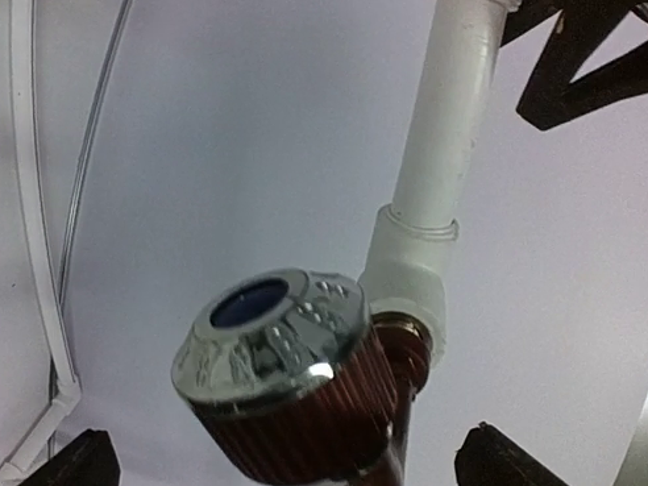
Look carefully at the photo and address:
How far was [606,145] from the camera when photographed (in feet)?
1.890

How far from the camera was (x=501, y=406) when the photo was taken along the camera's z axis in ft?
1.955

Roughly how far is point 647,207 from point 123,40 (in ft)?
2.712

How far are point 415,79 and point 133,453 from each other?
2.261 feet

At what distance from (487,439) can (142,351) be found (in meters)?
0.600

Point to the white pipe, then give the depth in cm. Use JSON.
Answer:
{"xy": [455, 98], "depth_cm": 14.5}

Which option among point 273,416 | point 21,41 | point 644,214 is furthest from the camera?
point 644,214

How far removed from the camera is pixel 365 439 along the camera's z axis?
75mm

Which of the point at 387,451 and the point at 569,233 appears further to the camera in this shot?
the point at 569,233

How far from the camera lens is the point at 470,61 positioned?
13.9 cm

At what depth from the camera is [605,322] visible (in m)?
0.589

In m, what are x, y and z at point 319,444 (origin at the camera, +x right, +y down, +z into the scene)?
(0.000, 0.033, 0.070)

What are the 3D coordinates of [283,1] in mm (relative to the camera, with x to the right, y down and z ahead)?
(-52, -337, 573)

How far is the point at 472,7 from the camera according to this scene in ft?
0.426

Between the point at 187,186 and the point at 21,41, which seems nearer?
the point at 21,41

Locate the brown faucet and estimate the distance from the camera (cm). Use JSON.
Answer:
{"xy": [303, 389], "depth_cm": 6.6}

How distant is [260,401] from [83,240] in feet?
2.049

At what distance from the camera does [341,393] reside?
0.070 metres

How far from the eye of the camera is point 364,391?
0.075 meters

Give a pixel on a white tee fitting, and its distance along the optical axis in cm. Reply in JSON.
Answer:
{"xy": [414, 283], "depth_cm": 16.4}
